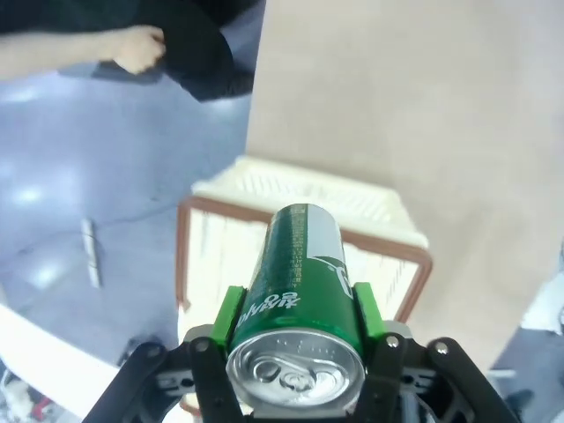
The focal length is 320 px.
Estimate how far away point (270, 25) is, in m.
0.40
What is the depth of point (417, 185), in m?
0.45
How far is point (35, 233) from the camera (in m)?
1.84
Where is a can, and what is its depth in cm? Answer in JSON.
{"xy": [296, 344], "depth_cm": 9.8}
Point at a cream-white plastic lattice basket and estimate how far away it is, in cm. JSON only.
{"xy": [226, 216], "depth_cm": 29.7}
